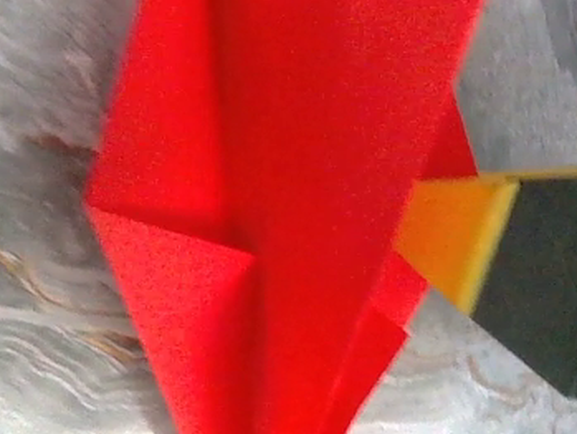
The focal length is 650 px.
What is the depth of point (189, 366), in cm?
14.6
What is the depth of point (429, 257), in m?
0.166
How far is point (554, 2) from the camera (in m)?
0.242
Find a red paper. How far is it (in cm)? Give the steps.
Pixel: (281, 110)
Edge pixels: (100, 154), (395, 228)
Size in pixels = √((395 − 100)² + (228 − 154)²) = 304 px
Physical size ≈ 6.1 cm
Distance = focal length × physical size ÷ size in pixels = 650 × 6.1 ÷ 304 = 13.0 cm
